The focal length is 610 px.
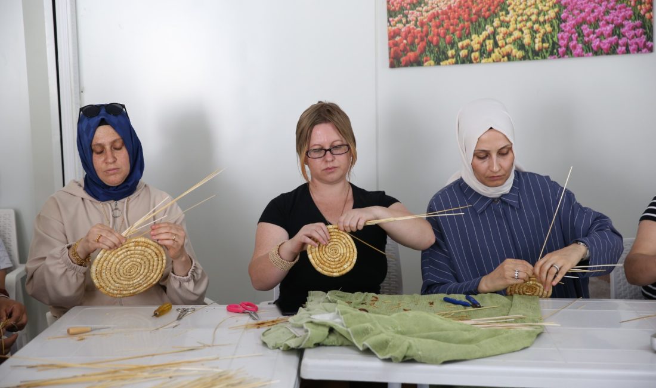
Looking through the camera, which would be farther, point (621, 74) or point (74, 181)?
point (621, 74)

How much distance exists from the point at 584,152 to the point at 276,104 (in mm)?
1751

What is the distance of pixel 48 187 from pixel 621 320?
3.04 metres

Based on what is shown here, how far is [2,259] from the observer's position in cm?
305

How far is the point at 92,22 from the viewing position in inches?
139

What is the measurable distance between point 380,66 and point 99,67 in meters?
1.64

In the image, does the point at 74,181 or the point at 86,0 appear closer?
the point at 74,181

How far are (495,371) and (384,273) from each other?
3.45 feet

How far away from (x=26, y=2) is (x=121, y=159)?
1.56 m

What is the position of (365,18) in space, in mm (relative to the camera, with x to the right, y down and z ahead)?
(213, -983, 3398)

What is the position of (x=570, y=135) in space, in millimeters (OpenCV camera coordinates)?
(1341, -322, 3350)

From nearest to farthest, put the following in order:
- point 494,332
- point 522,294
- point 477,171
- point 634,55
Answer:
point 494,332 < point 522,294 < point 477,171 < point 634,55

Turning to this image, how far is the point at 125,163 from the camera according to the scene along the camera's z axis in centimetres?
252

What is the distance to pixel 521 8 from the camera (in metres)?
3.25

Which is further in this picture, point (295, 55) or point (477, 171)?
point (295, 55)

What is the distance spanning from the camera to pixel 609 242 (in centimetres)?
225

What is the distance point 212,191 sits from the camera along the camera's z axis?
361cm

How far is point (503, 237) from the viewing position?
2492 millimetres

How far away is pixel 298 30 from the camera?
3.45 metres

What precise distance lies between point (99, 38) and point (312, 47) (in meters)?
1.26

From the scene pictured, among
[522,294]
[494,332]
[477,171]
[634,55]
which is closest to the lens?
[494,332]

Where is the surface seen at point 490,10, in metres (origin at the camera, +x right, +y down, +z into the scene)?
(0.88, -0.99, 3.28)

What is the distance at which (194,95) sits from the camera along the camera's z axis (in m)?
3.56
